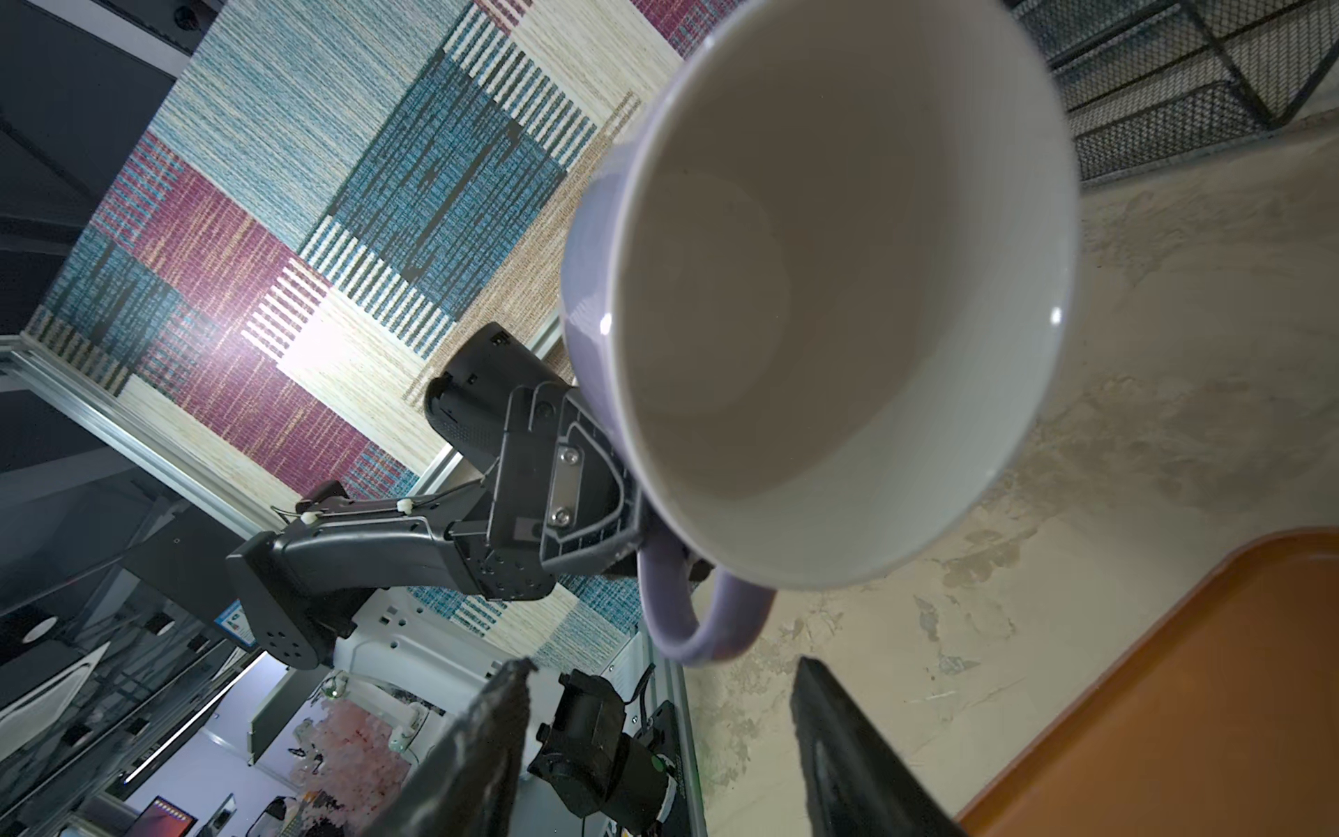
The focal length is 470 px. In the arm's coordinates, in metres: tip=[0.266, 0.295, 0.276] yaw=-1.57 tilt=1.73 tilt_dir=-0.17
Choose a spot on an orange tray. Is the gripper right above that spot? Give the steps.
Orange tray: pixel (1197, 745)
Where the gripper would land: below the picture
Error right in the picture: about 0.076 m
Error up in the picture: about 0.090 m
Picture right, in the arm's axes = (cos(yaw), sin(yaw)) = (cos(-1.57), sin(-1.57)) = (0.001, -1.000)
Picture up, in the arm's axes = (-sin(yaw), cos(yaw)) = (1.000, 0.001)
Move = error right * picture right + error up * picture up = 0.076 * (0.001, -1.000) + 0.090 * (1.000, 0.001) = (0.090, -0.076) m
Goal = tip + move = (0.266, 0.295) + (0.090, -0.076) = (0.356, 0.219) m
Distance to move = sqrt(0.090^2 + (-0.076)^2) = 0.118 m
Lined up (within 0.02 m)? 0.118 >= 0.02, so no
